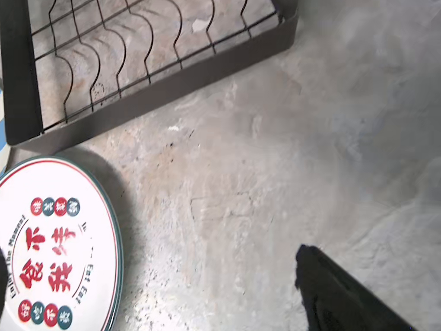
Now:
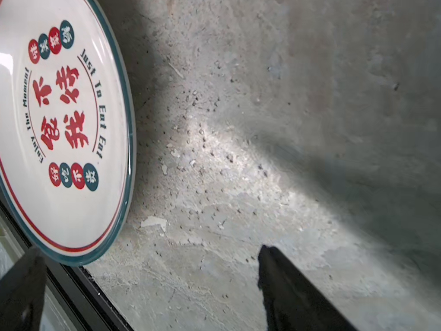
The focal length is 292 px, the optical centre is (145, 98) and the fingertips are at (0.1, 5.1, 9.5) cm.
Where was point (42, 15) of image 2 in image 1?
[56, 187]
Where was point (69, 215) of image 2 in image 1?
out of view
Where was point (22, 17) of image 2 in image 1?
[36, 181]
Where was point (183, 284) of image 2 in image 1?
out of view
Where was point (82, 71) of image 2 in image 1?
[79, 236]
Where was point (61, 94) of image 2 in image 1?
[54, 246]
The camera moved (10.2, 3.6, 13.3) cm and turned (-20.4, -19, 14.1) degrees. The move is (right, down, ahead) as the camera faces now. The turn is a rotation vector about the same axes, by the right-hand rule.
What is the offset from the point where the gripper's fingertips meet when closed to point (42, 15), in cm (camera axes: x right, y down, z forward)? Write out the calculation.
Match in image 1: (56, 187)
Lens distortion: small
Without the rotation = (56, 187) rotated by (20.4, 19, -14.1) degrees = (167, 85)
Shift in x = 167 - 42 = 125 px
Pixels from centre = 167 - 145 = 22 px
Depth = (focal length * move right - pixels from centre * move ahead) / shift = (292 * 10.2 - 22 * 13.3) / 125 = (2978.4 - 292.6) / 125 = 2685.8 / 125 = 21.5 cm
Right of the camera: about -7.6 cm
Down from the camera: about -5.7 cm
From the fingertips = (right, down, depth) - fingertips = (-7.6, -5.7, 21.5) - (0.1, 5.1, 9.5) = (-7.7, -10.8, 12.0) cm
If I closed now, would that point be between the fingertips? no
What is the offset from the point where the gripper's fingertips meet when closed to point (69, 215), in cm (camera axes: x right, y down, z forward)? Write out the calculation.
Match in image 1: out of view, so can't triangulate
Estimated depth: about 21.7 cm
Right of the camera: about -5.7 cm
Down from the camera: about 8.2 cm
From the fingertips = (right, down, depth) - fingertips = (-5.7, 8.2, 21.7) - (0.1, 5.1, 9.5) = (-5.8, 3.1, 12.2) cm
If I closed now, would that point be between the fingertips? no
